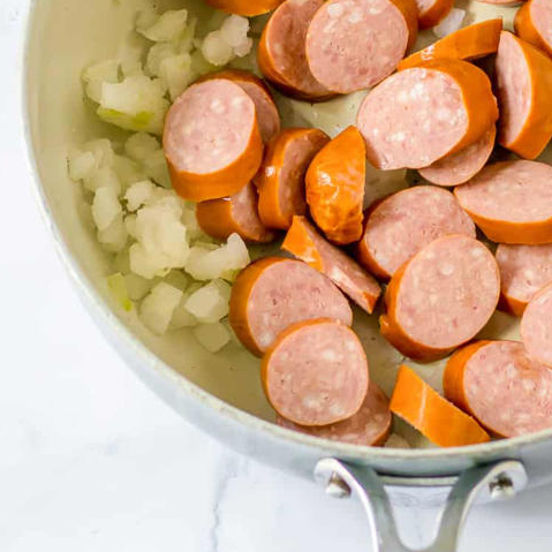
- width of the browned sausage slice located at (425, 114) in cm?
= 3.2
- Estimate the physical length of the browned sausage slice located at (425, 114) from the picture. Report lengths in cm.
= 4.7
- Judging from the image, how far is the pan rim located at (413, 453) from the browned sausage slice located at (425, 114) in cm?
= 14.8
